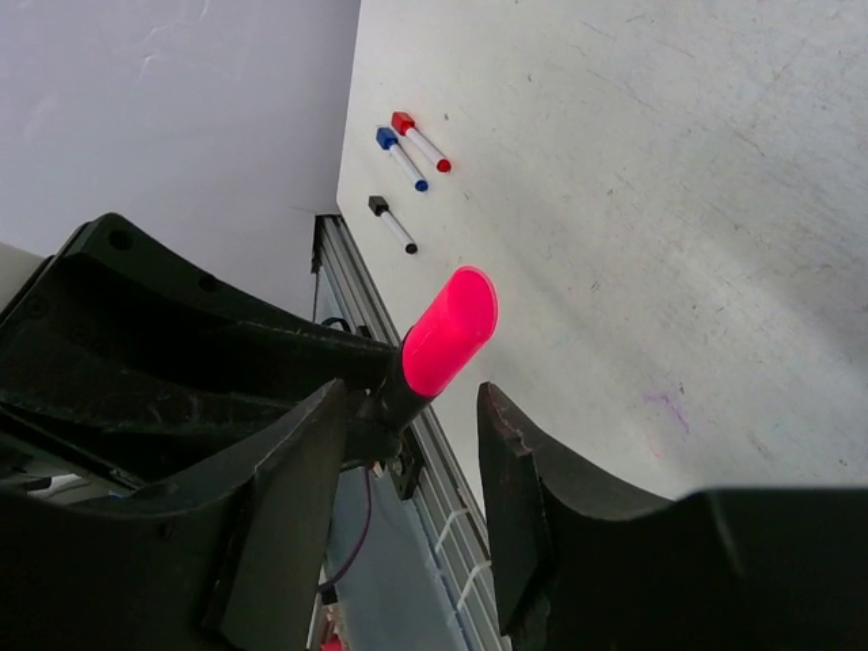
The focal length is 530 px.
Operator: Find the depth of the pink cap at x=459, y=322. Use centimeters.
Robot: Close to 13.9 centimeters.
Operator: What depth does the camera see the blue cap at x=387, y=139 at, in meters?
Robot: The depth is 0.474 meters.
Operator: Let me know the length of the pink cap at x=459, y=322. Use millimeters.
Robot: Estimated 39 millimeters.
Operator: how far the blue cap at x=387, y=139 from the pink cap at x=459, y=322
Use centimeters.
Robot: Around 37.9 centimeters.
